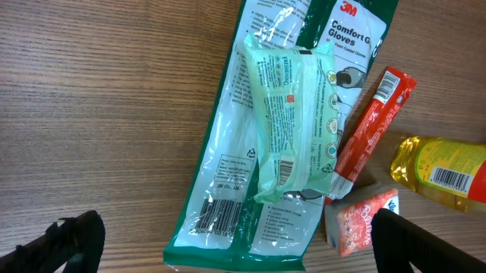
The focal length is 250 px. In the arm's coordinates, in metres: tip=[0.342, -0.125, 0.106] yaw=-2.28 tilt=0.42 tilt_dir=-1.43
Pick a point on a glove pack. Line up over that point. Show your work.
Glove pack: at (221, 174)
Where the gripper would land: (205, 160)
Offset right in the picture ≈ 0.013 m
Offset up in the picture ≈ -0.012 m
Picture right, in the arm's axes = (cos(yaw), sin(yaw)) = (cos(-2.28), sin(-2.28)) = (-0.651, -0.759)
Picture up, in the arm's axes = (-sin(yaw), cos(yaw)) = (0.759, -0.651)
Move = offset right * picture right + offset up * picture up = 0.013 * (-0.651, -0.759) + (-0.012) * (0.759, -0.651) = (-0.018, -0.002) m
Goal = tip + move = (0.342, -0.125) + (-0.018, -0.002) = (0.324, -0.127) m
Distance to move = sqrt((-0.018)^2 + (-0.002)^2) = 0.018 m
Lined up already (within 0.02 m)? 0.018 < 0.02, so yes
